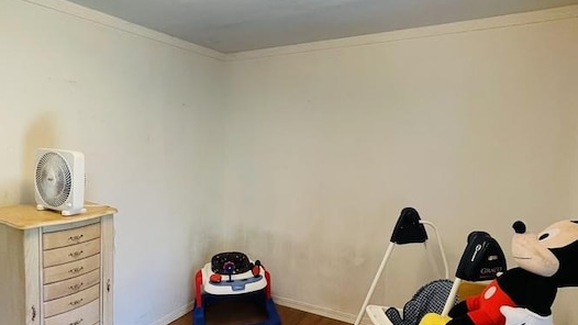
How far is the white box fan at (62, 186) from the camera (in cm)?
186.2
